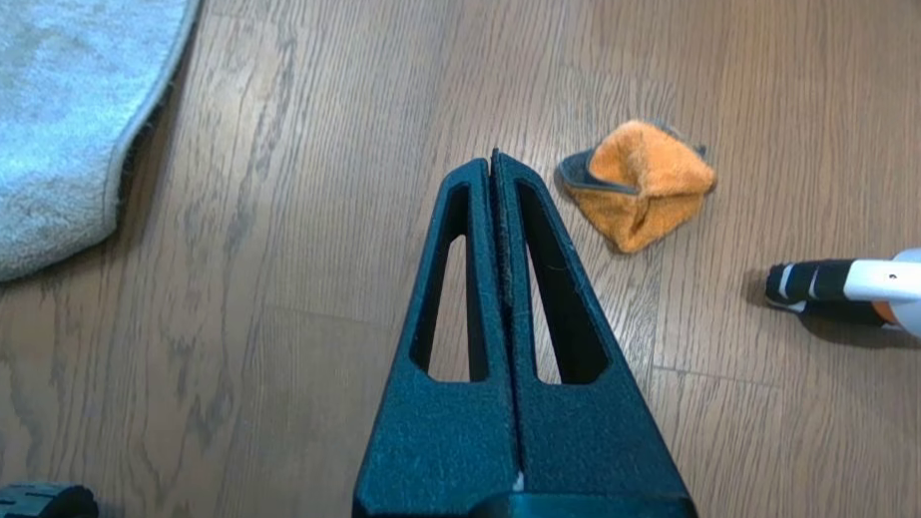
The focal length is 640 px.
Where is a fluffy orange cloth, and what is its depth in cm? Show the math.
Location: (638, 180)
Opposite edges: (587, 216), (689, 146)
Span in the image = √((689 − 587)² + (216 − 146)²) = 124 px
Actual span ≈ 11.5 cm
Depth = focal length × actual span ÷ span in the image = 640 × 11.5 ÷ 124 = 59.4 cm
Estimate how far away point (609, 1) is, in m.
0.704
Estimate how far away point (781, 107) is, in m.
0.677
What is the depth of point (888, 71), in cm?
68.9
